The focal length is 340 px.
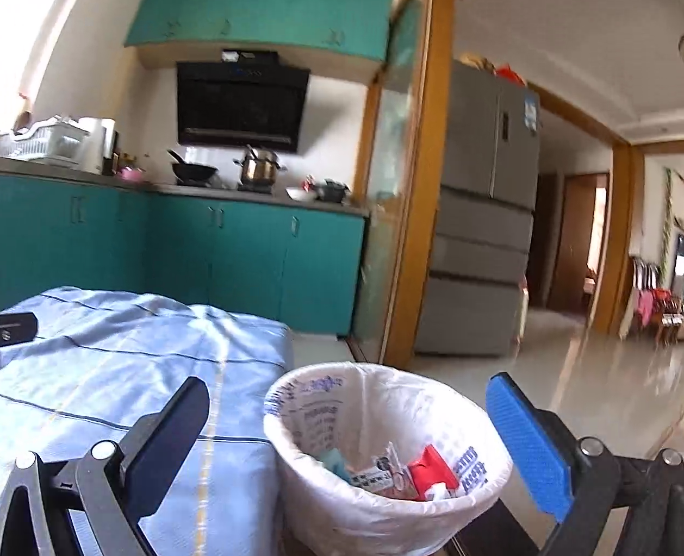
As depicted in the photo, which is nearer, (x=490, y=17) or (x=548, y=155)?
(x=490, y=17)

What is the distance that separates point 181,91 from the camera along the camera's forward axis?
1.791 metres

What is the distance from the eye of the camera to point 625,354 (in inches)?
92.64

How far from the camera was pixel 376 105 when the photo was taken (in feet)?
6.823

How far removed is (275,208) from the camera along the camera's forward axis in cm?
181.8

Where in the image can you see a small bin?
[386,496]

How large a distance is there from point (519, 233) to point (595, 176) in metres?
3.090

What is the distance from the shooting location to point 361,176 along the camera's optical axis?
224.7 centimetres

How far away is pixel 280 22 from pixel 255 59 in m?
0.308

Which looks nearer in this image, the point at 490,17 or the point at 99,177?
the point at 99,177

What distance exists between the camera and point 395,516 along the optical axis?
0.213 metres

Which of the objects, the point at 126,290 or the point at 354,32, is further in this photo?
the point at 354,32

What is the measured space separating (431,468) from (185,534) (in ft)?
0.964

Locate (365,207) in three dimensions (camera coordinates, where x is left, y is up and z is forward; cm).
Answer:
(-14.4, 44.1, 207.4)

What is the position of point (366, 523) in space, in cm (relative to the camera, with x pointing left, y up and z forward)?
(-1.9, -20.4, 22.3)

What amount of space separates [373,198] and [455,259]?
591 millimetres

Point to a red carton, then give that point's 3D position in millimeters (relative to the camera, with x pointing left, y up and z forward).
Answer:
[430, 471], at (-105, -230, 341)

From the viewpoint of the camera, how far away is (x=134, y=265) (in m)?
1.592

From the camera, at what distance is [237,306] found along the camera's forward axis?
1875mm
